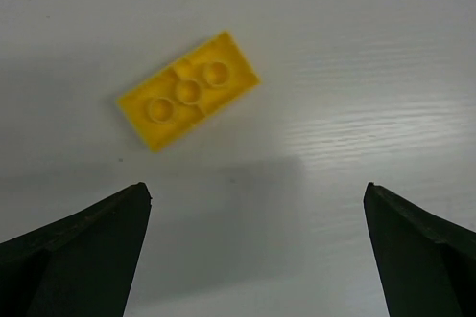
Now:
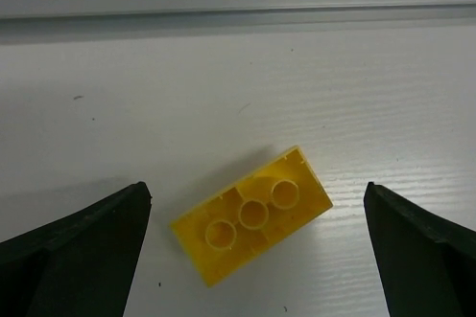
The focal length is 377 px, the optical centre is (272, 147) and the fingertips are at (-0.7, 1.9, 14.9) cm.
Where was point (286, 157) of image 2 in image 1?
[216, 40]
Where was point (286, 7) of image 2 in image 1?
out of view
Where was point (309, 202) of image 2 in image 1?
[241, 81]
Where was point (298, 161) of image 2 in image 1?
[228, 43]
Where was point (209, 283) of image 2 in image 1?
[153, 150]
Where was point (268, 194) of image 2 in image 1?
[202, 74]
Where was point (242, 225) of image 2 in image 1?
[180, 101]
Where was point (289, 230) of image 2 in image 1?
[222, 105]
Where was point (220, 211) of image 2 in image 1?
[160, 89]
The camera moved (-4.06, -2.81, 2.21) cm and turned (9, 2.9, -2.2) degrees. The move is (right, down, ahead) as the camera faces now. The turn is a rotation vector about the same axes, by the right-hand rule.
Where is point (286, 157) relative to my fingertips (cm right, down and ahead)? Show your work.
Same point in image 1: (216, 40)
Lens distortion: small
Corrected for the turn = (216, 40) rotated by (-9, -2.9, 2.2) degrees = (201, 99)
Shift in x = 201 - 286 = -85 px
Pixels from centre = 201 - 272 = -71 px
Depth = (focal length × move right - pixels from centre × move ahead) / shift = (377 × (-4.06) - (-71) × 2.21) / (-85) = (-1530.62 - (-156.91)) / (-85) = -1373.71 / (-85) = 16.2 cm
Right of the camera = (x - centre x) × depth / focal length = (286 - 272) × 16.2 / 377 = 0.6 cm
Down from the camera = (y - centre y) × depth / focal length = (157 - 147) × 16.2 / 377 = 0.4 cm
Offset = (right, down, depth) - fingertips = (0.6, 0.4, 16.2) - (-0.7, 1.9, 14.9) = (1.3, -1.5, 1.3) cm
Would the fingertips close on that exact spot? no
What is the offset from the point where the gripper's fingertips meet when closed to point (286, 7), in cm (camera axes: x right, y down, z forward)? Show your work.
Same point in image 1: out of view, so can't triangulate
Estimated depth ≈ 19.1 cm
Right of the camera = (x - centre x) × depth / focal length = (286 - 272) × 19.1 / 377 = 0.7 cm
Down from the camera = (y - centre y) × depth / focal length = (7 - 147) × 19.1 / 377 = -7.1 cm
Offset = (right, down, depth) - fingertips = (0.7, -7.1, 19.1) - (-0.7, 1.9, 14.9) = (1.4, -9.0, 4.2) cm
Would the fingertips close on that exact spot? no
